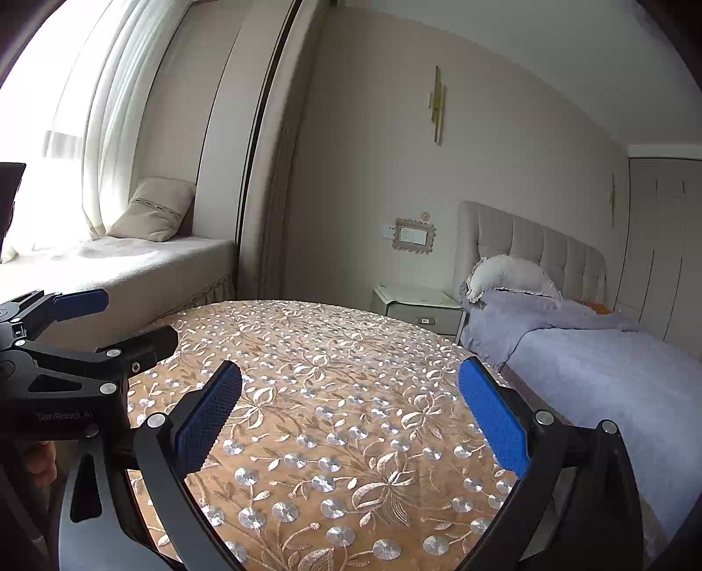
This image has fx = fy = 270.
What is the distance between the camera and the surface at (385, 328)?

70 cm.

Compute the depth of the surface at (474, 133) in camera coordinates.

148 cm.

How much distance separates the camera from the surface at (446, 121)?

145 cm.

